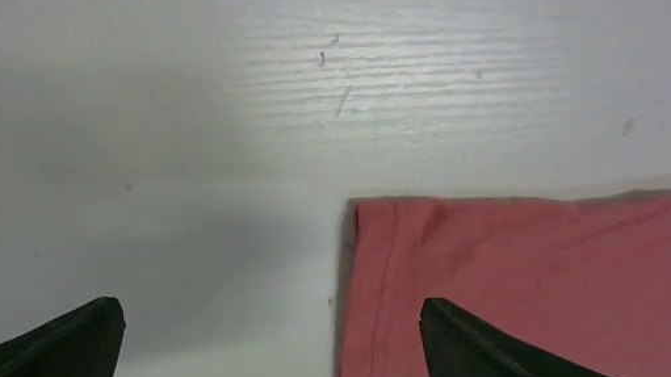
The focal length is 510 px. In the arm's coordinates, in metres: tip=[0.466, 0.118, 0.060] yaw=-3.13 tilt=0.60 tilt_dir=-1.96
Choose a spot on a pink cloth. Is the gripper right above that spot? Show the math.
Pink cloth: pixel (594, 283)
Where the gripper would land: (244, 257)
Offset right in the image ~ 0.164 m
Offset up in the image ~ -0.028 m
Image right, in the arm's axes = (cos(yaw), sin(yaw)) = (cos(-3.13), sin(-3.13)) = (-1.000, -0.012)
Image up, in the arm's axes = (-sin(yaw), cos(yaw)) = (0.012, -1.000)
Move = offset right * image right + offset up * image up = 0.164 * (-1.000, -0.012) + (-0.028) * (0.012, -1.000) = (-0.164, 0.026) m
New position = tip + move = (0.466, 0.118) + (-0.164, 0.026) = (0.302, 0.144) m
Distance to move = sqrt((-0.164)**2 + 0.026**2) = 0.166 m
Lined up (within 0.02 m)? 0.166 >= 0.02, so no
